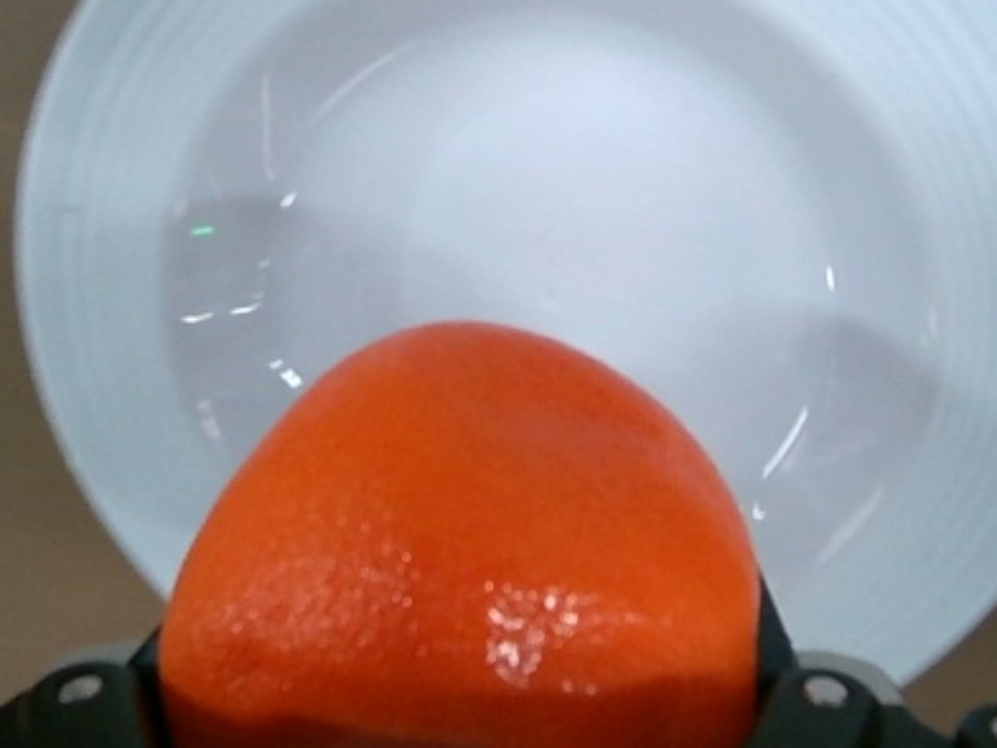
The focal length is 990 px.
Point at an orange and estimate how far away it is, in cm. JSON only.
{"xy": [466, 594], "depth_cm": 10.4}
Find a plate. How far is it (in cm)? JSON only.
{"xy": [952, 110], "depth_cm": 17.7}
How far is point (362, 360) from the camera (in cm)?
13.2
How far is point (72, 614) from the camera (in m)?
0.280
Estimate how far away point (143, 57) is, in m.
0.191
